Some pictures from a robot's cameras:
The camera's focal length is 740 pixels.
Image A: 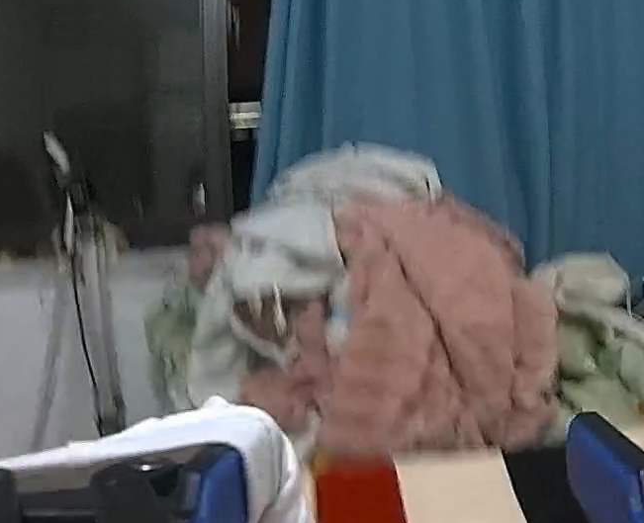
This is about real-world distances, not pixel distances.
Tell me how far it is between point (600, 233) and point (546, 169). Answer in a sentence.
The direct distance between point (600, 233) and point (546, 169) works out to 0.25 m.
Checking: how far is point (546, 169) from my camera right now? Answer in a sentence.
Point (546, 169) has a depth from the camera of 1.92 m.
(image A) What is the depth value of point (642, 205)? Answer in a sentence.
The range from the camera to point (642, 205) is 1.98 m.
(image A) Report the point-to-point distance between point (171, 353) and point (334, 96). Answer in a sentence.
The distance from point (171, 353) to point (334, 96) is 0.77 m.
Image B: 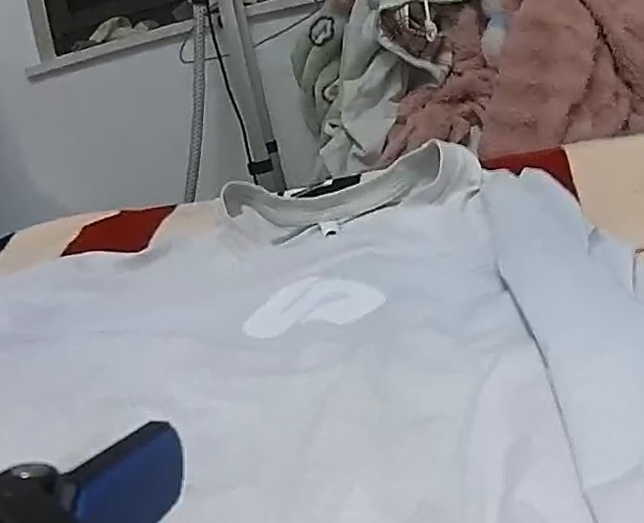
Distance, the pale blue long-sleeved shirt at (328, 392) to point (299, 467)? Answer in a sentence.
Point (299, 467) lies at a distance from the pale blue long-sleeved shirt at (328, 392) of about 0.06 m.
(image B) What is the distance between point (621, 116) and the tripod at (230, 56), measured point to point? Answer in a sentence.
distance from point (621, 116) to the tripod at (230, 56) is roughly 0.82 m
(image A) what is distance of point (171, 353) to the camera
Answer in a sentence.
The range from the camera to point (171, 353) is 1.64 m.
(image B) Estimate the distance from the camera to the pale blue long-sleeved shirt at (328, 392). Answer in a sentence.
The distance between the lens and the pale blue long-sleeved shirt at (328, 392) is 0.40 m.
